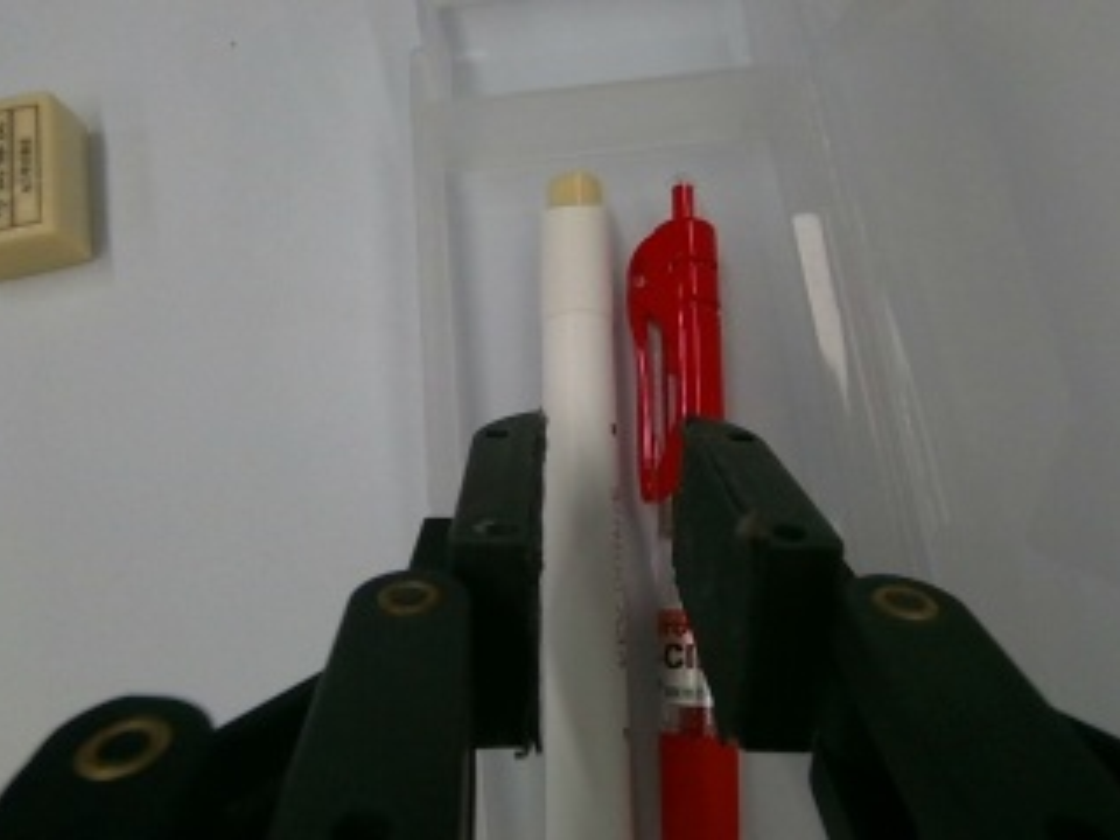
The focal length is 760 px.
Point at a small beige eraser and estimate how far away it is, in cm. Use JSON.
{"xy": [19, 218], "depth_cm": 14.2}
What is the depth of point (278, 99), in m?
0.160
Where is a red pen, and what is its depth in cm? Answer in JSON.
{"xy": [673, 267], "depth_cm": 13.1}
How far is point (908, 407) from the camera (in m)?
0.134
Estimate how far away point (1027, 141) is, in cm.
14.7
